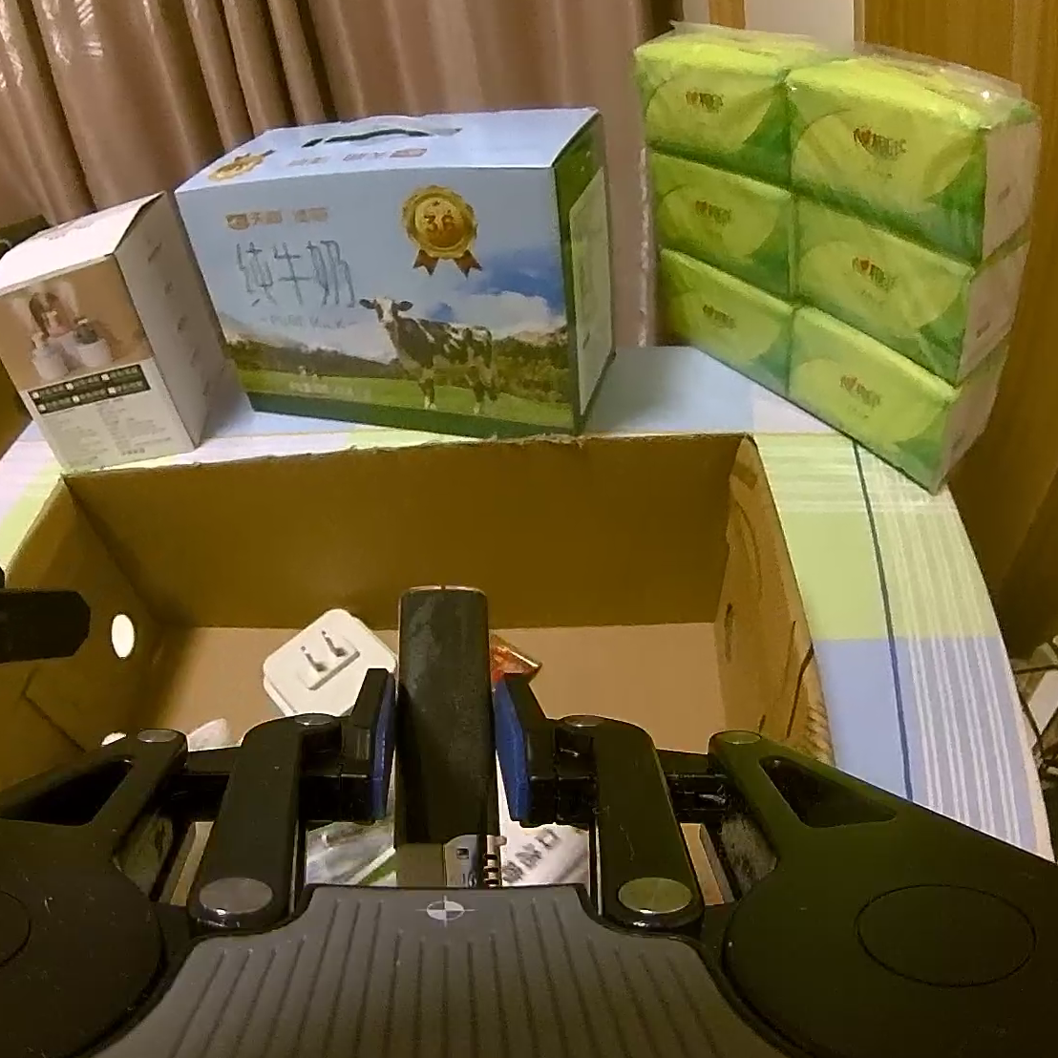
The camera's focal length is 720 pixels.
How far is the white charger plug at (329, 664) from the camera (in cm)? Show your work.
Physical size ≈ 6.1 cm
Opposite edges: (279, 707), (370, 630)
Size in pixels = sqrt((370 - 279)^2 + (707 - 630)^2) = 119 px
Depth = focal length * physical size / size in pixels = 720 * 6.1 / 119 = 36.9 cm
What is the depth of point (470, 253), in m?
0.398
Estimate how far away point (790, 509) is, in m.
0.408
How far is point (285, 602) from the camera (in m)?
0.388
